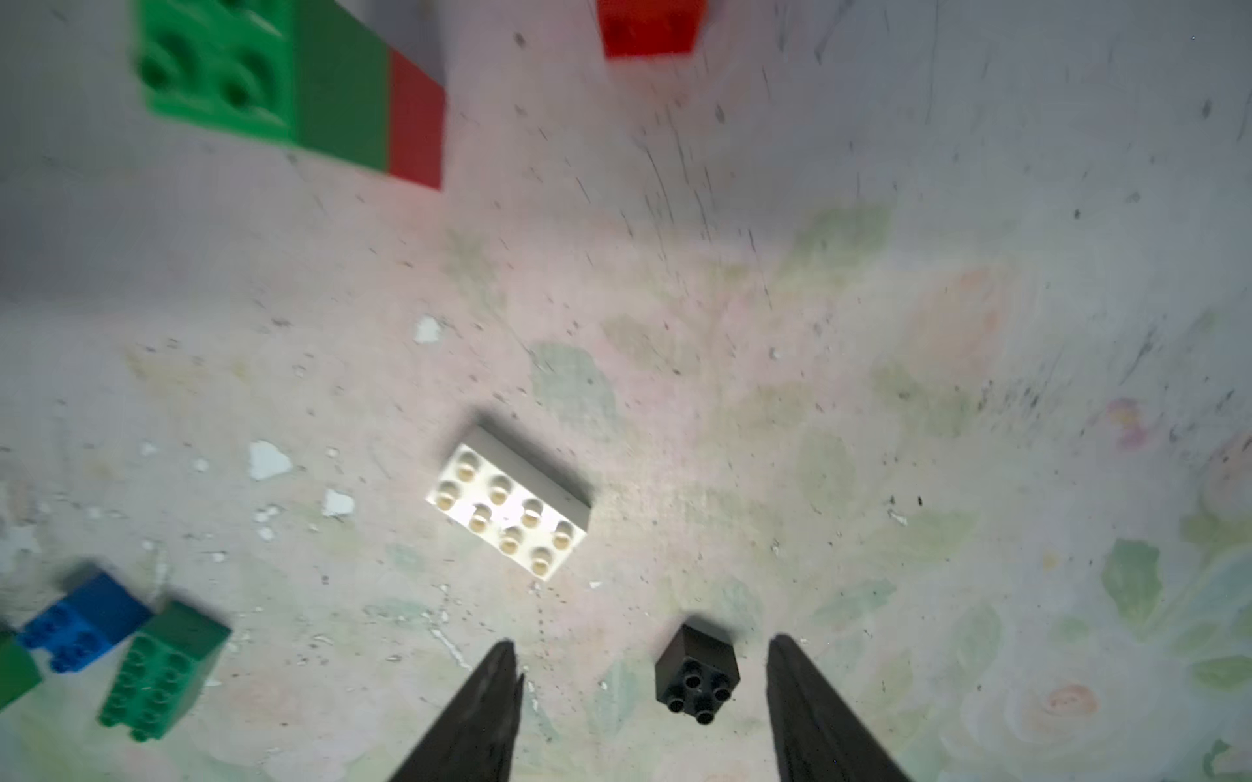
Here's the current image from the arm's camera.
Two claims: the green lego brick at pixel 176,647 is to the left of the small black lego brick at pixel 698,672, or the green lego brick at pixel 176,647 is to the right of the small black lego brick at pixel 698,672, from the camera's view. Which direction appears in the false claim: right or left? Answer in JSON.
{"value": "right"}
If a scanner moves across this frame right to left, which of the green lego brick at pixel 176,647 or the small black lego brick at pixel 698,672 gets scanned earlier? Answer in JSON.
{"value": "the small black lego brick"}
